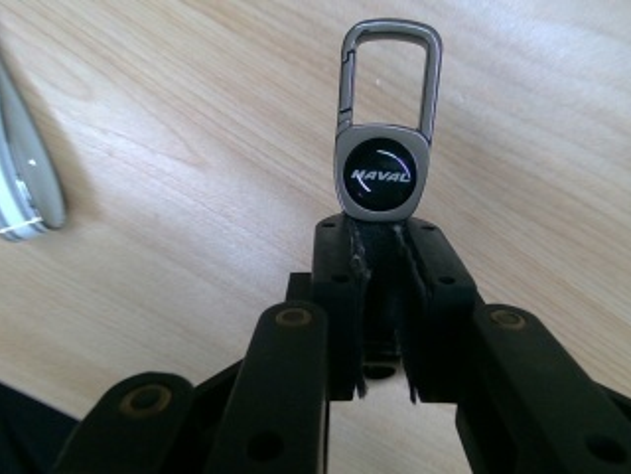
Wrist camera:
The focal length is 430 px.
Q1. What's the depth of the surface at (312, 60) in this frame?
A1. 6.3 inches.

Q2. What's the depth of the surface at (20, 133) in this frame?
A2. 6.4 inches.

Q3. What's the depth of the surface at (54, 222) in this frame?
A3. 6.5 inches.

